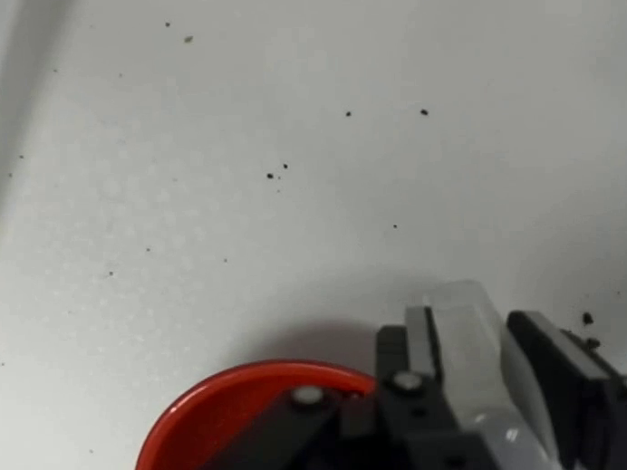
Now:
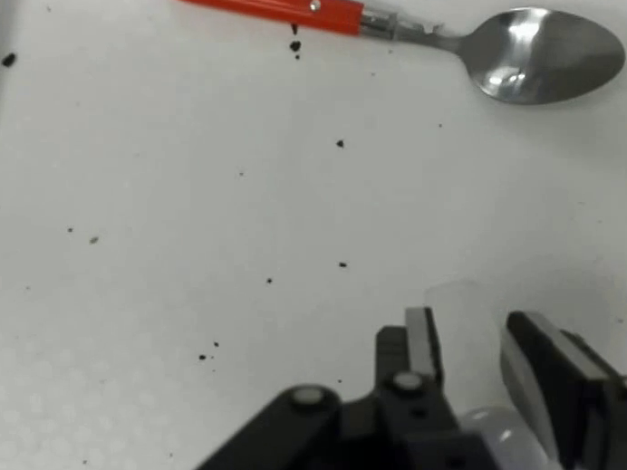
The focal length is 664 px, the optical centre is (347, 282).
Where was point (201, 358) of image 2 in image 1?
[269, 177]
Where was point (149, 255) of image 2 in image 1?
[237, 64]
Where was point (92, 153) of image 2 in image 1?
out of view
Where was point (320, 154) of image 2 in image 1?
out of view
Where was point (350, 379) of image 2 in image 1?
[406, 228]
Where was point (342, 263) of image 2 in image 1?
[424, 111]
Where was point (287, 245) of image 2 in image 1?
[373, 81]
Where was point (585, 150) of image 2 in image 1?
out of view
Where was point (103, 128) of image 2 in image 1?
out of view
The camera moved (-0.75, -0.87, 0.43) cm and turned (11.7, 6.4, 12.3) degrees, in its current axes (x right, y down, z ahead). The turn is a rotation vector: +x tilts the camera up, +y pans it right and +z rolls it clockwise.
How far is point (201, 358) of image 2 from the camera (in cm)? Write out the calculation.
Match in image 1: (269, 177)
Lens distortion: small
Corrected for the turn = (269, 177) rotated by (-11.7, -6.4, -12.3) degrees = (187, 339)
Parallax in y = 339 - 358 = -19 px
Pixels from centre = 339 - 282 = 57 px
Depth = (focal length * move down - pixels from centre * move ahead) / parallax = (664 * (-0.87) - 57 * 0.43) / (-19) = (-577.68 - 24.51) / (-19) = -602.19 / (-19) = 31.7 cm
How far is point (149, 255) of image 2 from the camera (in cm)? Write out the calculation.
Match in image 1: (237, 64)
Lens distortion: small
Corrected for the turn = (237, 64) rotated by (-11.7, -6.4, -12.3) degrees = (136, 237)
Parallax in y = 237 - 255 = -18 px
Pixels from centre = 237 - 282 = -45 px
Depth = (focal length * move down - pixels from centre * move ahead) / parallax = (664 * (-0.87) - (-45) * 0.43) / (-18) = (-577.68 - (-19.35)) / (-18) = -558.33 / (-18) = 31.0 cm
